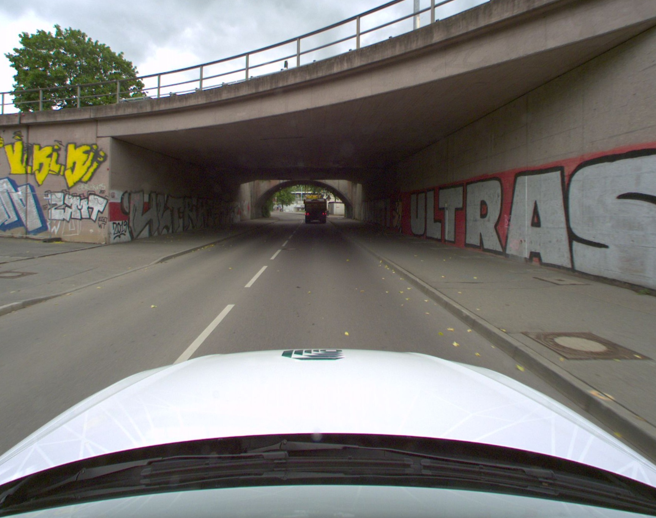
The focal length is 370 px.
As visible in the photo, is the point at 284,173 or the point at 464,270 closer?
the point at 464,270

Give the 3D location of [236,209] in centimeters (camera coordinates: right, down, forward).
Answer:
(-999, -536, 3924)

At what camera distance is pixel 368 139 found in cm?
1561

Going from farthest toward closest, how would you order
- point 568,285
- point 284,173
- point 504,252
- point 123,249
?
1. point 284,173
2. point 123,249
3. point 504,252
4. point 568,285

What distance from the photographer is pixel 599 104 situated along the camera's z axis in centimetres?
728

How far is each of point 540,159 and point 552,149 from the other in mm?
524

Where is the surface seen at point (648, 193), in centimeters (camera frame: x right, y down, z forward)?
(537, -112, 642)

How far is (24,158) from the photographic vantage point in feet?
49.5

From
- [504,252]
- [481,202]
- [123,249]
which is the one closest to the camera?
[504,252]

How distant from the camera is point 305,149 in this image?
18.3 metres

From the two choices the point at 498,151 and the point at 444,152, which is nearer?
the point at 498,151

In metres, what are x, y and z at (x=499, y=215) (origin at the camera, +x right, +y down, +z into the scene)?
(5.15, -1.33, 11.34)

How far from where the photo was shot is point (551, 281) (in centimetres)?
766

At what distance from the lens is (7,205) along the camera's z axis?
1538 centimetres

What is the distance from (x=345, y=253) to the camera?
538 inches

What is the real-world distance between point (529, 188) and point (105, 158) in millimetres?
15143

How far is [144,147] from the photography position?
664 inches

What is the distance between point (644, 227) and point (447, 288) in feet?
11.2

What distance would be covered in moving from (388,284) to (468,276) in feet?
5.87

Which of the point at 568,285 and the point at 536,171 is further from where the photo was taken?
the point at 536,171

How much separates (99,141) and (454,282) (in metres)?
14.6

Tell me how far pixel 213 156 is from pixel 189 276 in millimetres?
13839

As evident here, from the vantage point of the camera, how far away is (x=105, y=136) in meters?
14.2
